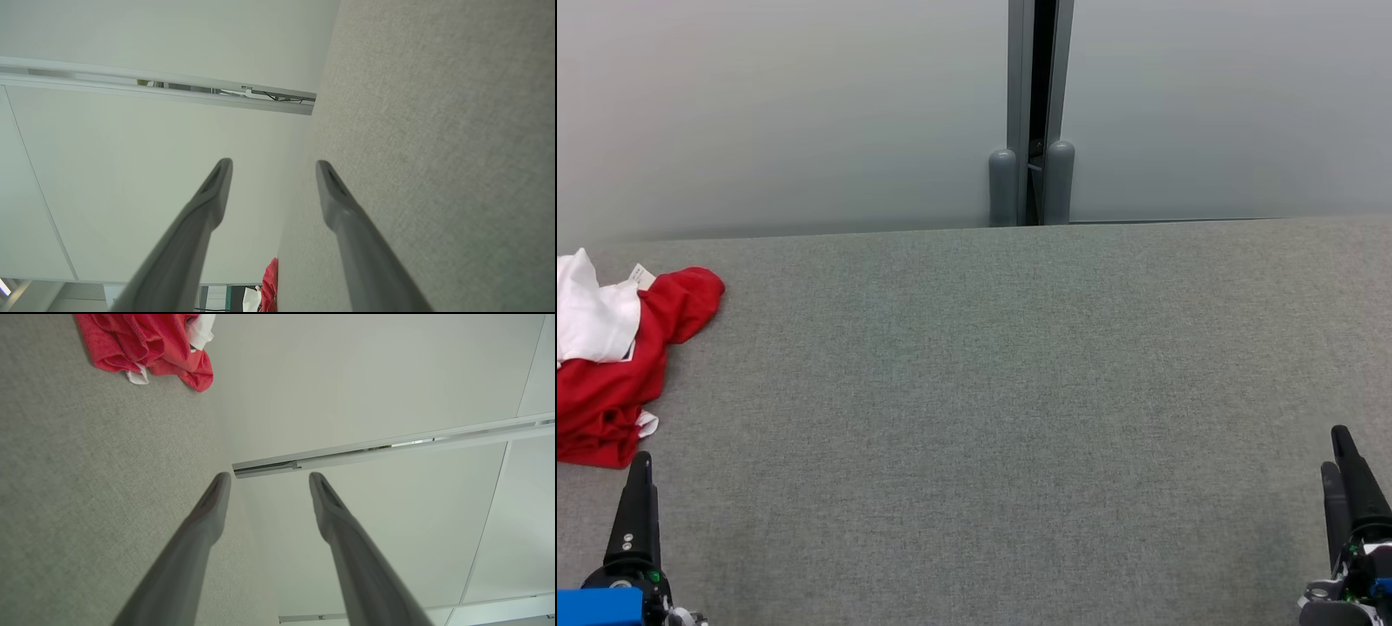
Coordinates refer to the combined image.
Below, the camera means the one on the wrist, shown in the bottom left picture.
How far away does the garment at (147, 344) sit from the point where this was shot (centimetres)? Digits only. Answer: 17
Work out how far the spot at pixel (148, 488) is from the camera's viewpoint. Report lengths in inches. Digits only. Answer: 8
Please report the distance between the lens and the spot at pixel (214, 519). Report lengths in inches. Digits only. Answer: 3
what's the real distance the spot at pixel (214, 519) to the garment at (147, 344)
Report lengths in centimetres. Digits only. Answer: 17
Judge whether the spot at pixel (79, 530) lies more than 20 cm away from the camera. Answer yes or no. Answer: No.
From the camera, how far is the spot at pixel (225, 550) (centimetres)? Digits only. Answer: 34
